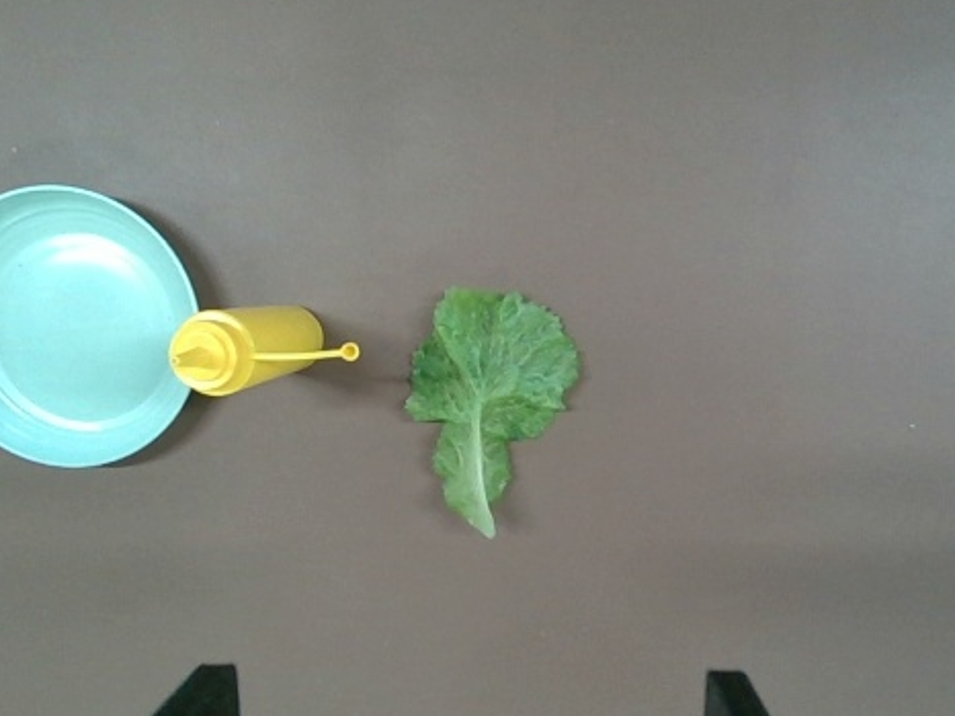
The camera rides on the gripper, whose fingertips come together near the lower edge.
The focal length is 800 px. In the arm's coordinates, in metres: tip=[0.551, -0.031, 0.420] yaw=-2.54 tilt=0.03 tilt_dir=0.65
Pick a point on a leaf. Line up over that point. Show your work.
Leaf: at (496, 366)
Where the gripper would land: (529, 415)
Offset right in the picture ≈ -0.023 m
Offset up in the picture ≈ 0.036 m
Picture right, in the arm's axes = (cos(yaw), sin(yaw)) = (cos(-2.54), sin(-2.54)) = (-0.824, -0.566)
Picture up, in the arm's axes = (-sin(yaw), cos(yaw)) = (0.566, -0.824)
Move = offset right × picture right + offset up × picture up = -0.023 × (-0.824, -0.566) + 0.036 × (0.566, -0.824) = (0.039, -0.017) m
Goal = tip + move = (0.551, -0.031) + (0.039, -0.017) = (0.590, -0.048) m
Distance to move = √(0.039² + (-0.017)²) = 0.043 m
Lined up already (within 0.02 m)? 0.043 ≥ 0.02, so no
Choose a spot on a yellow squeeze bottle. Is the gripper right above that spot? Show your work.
Yellow squeeze bottle: at (232, 349)
Where the gripper would land: (529, 415)
Offset right in the picture ≈ -0.157 m
Offset up in the picture ≈ 0.057 m
Picture right, in the arm's axes = (cos(yaw), sin(yaw)) = (cos(-2.54), sin(-2.54)) = (-0.824, -0.566)
Picture up, in the arm's axes = (-sin(yaw), cos(yaw)) = (0.566, -0.824)
Move = offset right × picture right + offset up × picture up = -0.157 × (-0.824, -0.566) + 0.057 × (0.566, -0.824) = (0.162, 0.042) m
Goal = tip + move = (0.551, -0.031) + (0.162, 0.042) = (0.713, 0.011) m
Distance to move = √(0.162² + 0.042²) = 0.167 m
Lined up (within 0.02 m)? 0.167 ≥ 0.02, so no
